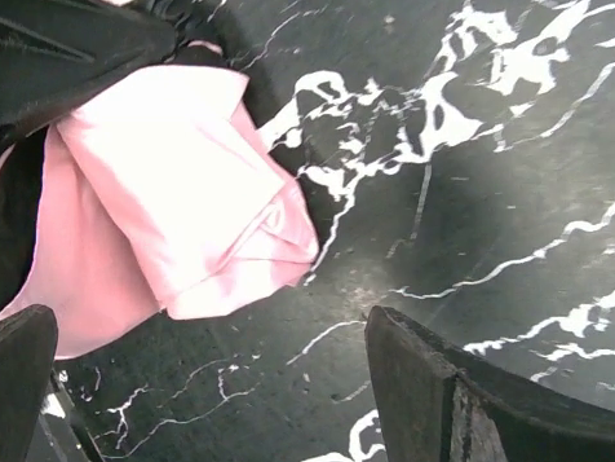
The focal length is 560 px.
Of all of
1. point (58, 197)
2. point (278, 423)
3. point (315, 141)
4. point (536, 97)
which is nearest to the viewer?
point (58, 197)

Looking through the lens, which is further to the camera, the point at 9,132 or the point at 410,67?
the point at 410,67

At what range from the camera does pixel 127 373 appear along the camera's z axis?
28.5cm

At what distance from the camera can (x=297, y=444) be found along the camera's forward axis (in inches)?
10.36

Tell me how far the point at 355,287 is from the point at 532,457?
0.175 meters

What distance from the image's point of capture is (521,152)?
8.77 inches

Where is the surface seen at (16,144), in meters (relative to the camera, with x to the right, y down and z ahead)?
(-0.103, -0.031, 0.187)

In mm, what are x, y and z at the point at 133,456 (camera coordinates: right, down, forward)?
(-94, 122, 291)

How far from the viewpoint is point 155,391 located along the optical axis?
28.2 cm

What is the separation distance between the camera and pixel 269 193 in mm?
207

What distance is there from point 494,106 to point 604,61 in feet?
0.123

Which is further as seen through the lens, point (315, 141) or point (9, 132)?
point (315, 141)

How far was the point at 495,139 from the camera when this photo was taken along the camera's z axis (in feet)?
0.736

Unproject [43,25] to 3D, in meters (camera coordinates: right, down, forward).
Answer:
(-0.093, -0.073, 0.190)

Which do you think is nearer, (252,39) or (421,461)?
(421,461)

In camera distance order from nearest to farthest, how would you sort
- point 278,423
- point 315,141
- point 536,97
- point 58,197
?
point 58,197 < point 536,97 < point 315,141 < point 278,423

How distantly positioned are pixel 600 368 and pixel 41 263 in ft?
0.688

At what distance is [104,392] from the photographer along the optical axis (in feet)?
0.954

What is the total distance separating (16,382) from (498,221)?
0.181 m

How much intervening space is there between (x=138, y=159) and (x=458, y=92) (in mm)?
124

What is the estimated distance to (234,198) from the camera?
7.99 inches

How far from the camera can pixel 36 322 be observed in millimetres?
128

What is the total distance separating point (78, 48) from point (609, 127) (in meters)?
0.192
